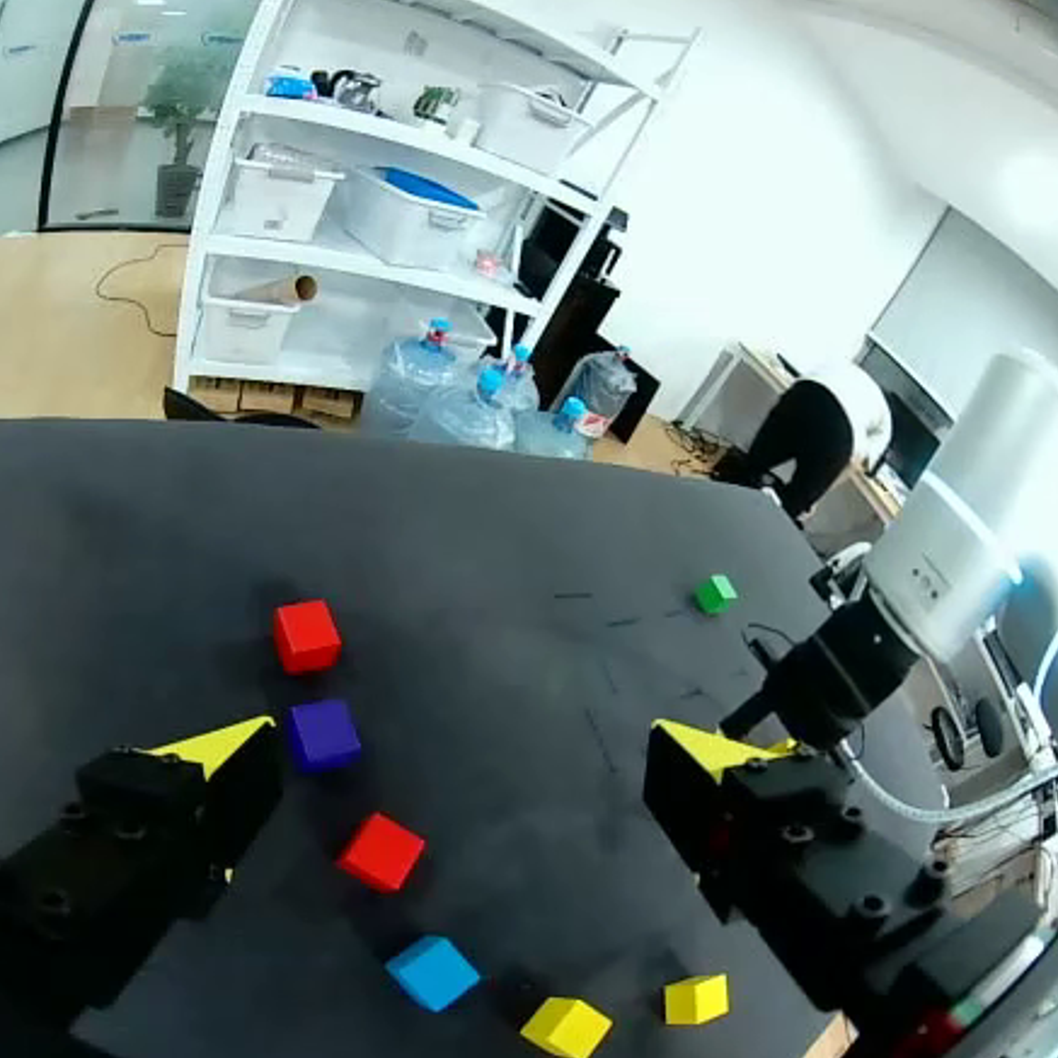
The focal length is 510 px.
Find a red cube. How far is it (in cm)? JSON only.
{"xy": [306, 637], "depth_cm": 27.2}
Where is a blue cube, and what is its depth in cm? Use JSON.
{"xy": [429, 967], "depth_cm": 17.5}
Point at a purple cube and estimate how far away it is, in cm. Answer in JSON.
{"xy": [323, 737], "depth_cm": 23.7}
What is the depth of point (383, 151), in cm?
131.1
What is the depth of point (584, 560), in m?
0.47
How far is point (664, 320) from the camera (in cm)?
235.1
